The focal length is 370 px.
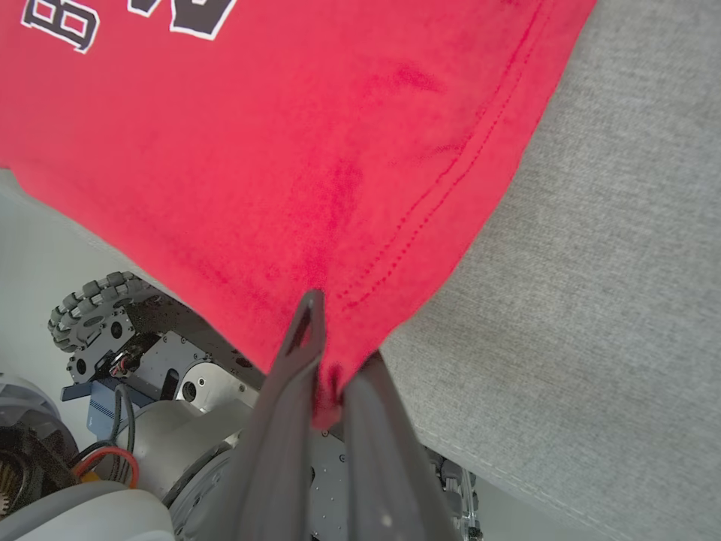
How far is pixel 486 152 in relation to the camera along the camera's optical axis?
0.14m

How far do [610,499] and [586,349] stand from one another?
60 millimetres

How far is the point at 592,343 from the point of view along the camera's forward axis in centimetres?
14.4

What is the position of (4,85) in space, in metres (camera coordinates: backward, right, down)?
(-0.198, -0.223, -0.117)

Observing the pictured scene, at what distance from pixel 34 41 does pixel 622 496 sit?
0.38 metres

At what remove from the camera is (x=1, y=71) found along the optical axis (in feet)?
0.65

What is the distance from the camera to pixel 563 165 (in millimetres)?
141

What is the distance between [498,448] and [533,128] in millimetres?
128

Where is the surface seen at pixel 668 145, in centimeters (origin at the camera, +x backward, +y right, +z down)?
(-13.2, 10.2, -4.2)

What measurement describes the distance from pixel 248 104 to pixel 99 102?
0.10 m

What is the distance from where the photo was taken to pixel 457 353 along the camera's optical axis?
0.524 ft

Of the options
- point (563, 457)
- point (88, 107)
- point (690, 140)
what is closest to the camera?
point (690, 140)

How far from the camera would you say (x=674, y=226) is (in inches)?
5.24

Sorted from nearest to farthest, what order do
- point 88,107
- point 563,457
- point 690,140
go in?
point 690,140, point 563,457, point 88,107

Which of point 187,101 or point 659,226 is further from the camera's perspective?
point 187,101

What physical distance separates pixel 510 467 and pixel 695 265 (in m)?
0.10

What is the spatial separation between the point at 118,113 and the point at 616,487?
10.83 inches

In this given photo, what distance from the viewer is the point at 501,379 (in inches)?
6.12

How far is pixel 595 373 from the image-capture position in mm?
144

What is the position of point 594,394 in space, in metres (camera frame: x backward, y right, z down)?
(-0.145, 0.085, 0.045)

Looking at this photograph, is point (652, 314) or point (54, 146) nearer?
point (652, 314)

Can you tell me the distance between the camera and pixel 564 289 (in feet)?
0.47
